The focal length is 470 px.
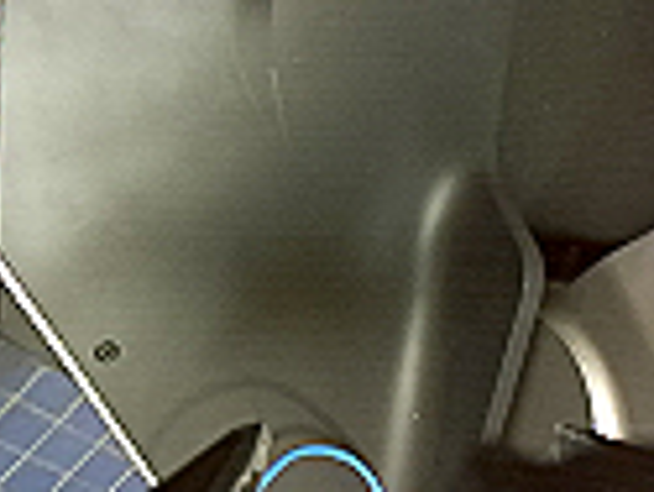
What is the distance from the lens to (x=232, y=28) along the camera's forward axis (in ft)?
0.64

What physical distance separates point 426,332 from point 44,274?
17.2cm

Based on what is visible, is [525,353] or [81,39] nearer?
[81,39]

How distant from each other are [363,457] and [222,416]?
7.8 centimetres

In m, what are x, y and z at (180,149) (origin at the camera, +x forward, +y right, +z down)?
(0.196, -0.061, -0.040)

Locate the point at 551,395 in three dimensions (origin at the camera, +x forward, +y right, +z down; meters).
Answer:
(0.204, 0.099, 0.066)

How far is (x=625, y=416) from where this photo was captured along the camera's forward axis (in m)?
0.18

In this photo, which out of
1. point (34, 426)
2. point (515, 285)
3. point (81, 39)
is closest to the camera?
point (81, 39)

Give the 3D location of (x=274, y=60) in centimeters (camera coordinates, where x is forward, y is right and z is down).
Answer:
(20.3, -2.3, -8.0)

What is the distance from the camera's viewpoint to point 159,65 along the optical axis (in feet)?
0.62

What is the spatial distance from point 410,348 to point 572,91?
0.19 metres

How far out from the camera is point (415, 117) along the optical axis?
0.23 metres

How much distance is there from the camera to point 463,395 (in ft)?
0.74

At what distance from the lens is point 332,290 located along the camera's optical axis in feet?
0.73

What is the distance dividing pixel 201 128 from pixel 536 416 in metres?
0.20

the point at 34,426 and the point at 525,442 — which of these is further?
the point at 34,426

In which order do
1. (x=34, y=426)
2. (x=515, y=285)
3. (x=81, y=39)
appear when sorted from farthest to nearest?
(x=34, y=426) > (x=515, y=285) > (x=81, y=39)

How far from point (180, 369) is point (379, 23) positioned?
180 mm

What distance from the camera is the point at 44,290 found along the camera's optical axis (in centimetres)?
18.5

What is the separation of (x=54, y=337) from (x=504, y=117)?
256 mm

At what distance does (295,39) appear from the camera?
205mm

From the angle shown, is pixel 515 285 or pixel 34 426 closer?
pixel 515 285

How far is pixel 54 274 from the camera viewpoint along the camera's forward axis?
0.609ft
